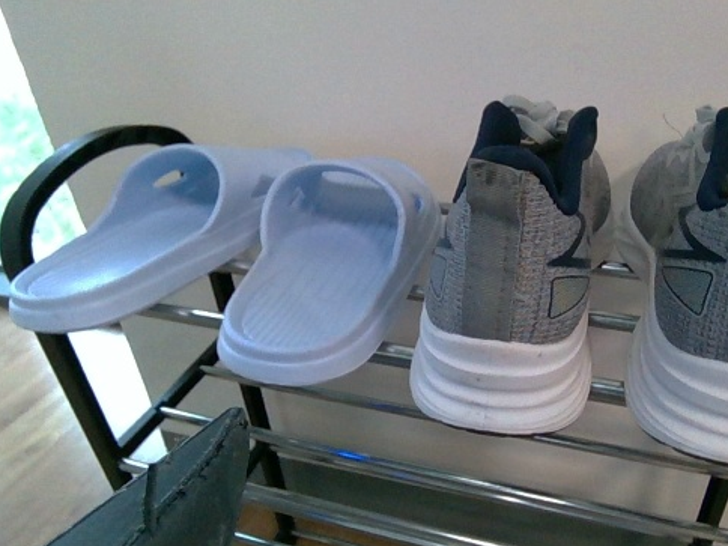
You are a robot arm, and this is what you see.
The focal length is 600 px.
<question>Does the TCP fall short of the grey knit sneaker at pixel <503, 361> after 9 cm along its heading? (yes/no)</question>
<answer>yes</answer>
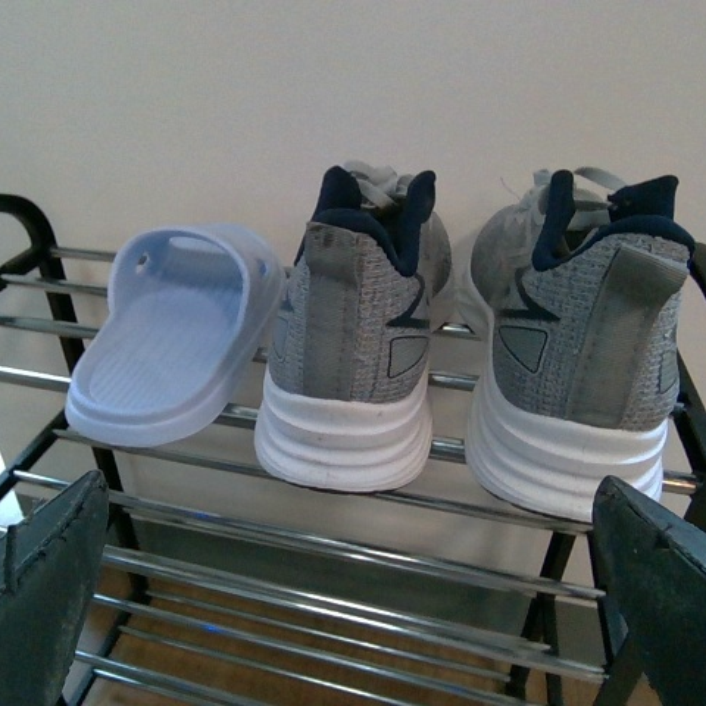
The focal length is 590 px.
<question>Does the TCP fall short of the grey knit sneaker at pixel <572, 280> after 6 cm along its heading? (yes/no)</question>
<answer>yes</answer>
